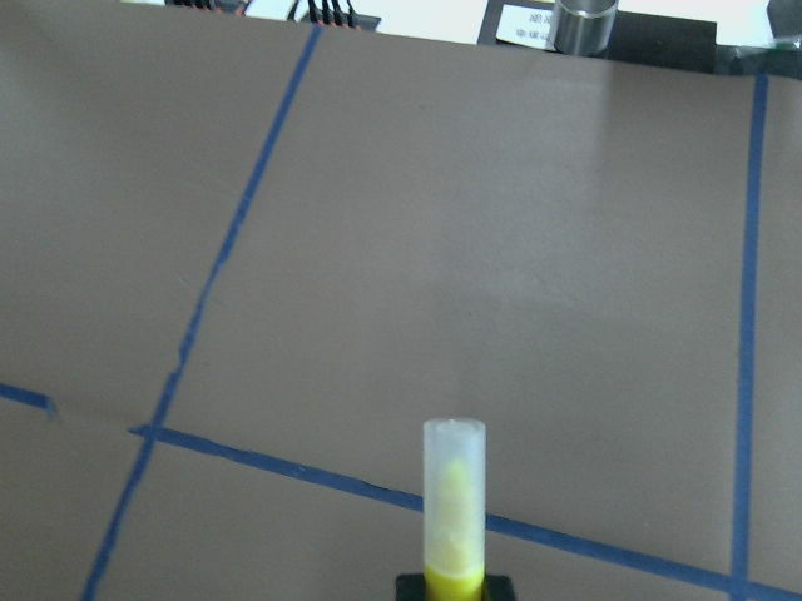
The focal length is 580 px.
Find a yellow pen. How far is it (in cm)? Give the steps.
Pixel: (453, 441)
Edges: (424, 509), (484, 509)
Size in the image = 484 - 424 = 60 px
Actual size ~ 1.5 cm
Distance = focal length * actual size / size in the image = 580 * 1.5 / 60 = 14.5 cm
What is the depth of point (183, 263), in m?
0.55
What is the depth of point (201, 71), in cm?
63.0
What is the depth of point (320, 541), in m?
0.41
